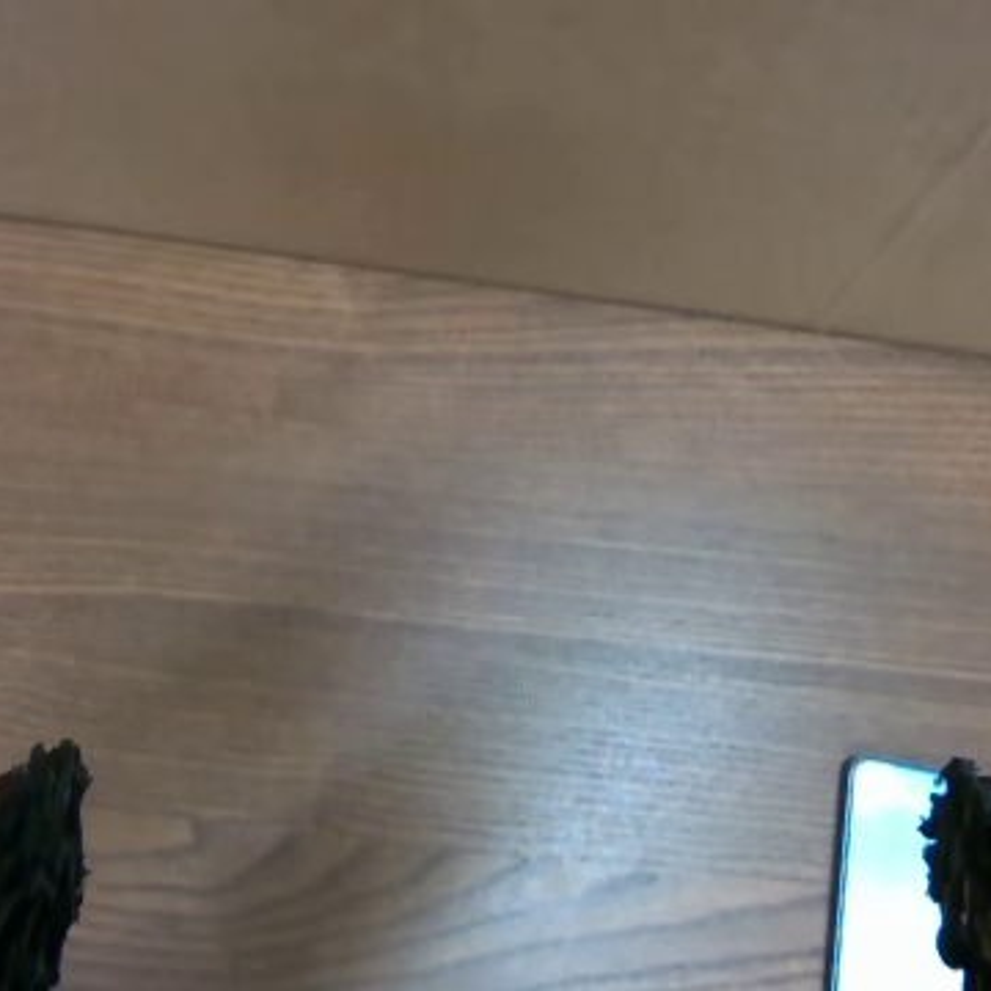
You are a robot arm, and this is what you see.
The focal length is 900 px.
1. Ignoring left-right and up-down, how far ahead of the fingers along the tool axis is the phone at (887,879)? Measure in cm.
Still 18.9 centimetres.
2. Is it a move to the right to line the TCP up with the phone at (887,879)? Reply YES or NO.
YES
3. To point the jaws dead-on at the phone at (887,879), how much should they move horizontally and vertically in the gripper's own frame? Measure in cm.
Go 15.2 centimetres right and 23.0 centimetres down.
